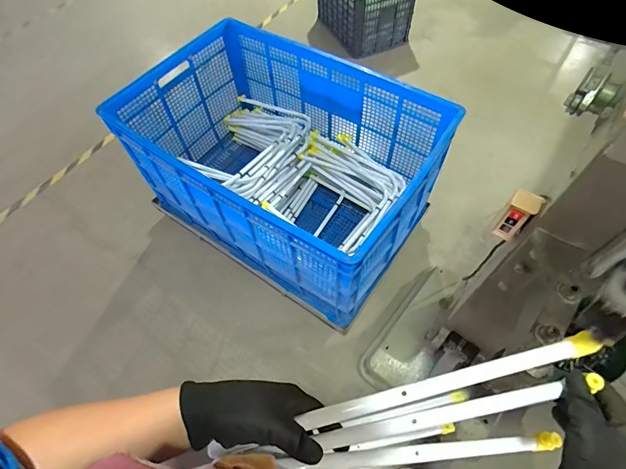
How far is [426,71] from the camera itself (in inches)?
93.81

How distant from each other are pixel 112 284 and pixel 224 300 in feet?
1.824

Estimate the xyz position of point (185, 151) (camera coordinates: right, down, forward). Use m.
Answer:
(-0.557, -0.364, 1.581)

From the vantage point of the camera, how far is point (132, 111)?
1.248 m

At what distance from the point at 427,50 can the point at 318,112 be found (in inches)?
51.64

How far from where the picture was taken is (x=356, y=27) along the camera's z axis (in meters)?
2.112

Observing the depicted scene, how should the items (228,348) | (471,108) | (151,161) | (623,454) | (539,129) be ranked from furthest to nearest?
(471,108)
(539,129)
(228,348)
(151,161)
(623,454)

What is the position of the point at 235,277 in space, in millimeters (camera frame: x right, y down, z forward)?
(-318, 177, 1486)

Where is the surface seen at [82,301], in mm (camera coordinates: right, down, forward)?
(-1029, 300, 1612)

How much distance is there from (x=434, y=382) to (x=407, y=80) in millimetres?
2306

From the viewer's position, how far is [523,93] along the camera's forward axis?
1.961 m

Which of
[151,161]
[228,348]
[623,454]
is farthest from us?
[228,348]

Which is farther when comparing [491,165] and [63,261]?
[491,165]

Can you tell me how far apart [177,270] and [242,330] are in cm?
38.4

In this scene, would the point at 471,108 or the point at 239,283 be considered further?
the point at 471,108

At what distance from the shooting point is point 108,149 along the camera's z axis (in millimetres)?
1890

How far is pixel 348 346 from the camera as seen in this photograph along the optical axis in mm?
1376

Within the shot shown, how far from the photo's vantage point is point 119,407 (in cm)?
33.7

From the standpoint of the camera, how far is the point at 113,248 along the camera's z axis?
166.5 centimetres

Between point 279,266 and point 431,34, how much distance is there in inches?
78.57

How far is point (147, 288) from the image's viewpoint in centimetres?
153.3

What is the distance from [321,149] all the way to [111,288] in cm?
111.4

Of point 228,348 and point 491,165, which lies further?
point 491,165
